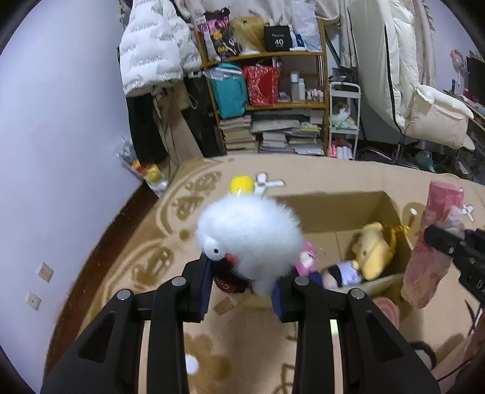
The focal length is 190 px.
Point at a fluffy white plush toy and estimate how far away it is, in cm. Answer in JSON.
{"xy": [249, 236], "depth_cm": 8.5}
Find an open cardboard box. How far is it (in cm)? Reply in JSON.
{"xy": [342, 212], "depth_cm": 28.9}
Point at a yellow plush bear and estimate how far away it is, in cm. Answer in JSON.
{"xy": [374, 252], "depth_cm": 19.9}
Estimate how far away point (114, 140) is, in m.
0.958
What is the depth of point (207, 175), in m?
0.576
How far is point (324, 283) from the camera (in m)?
0.231
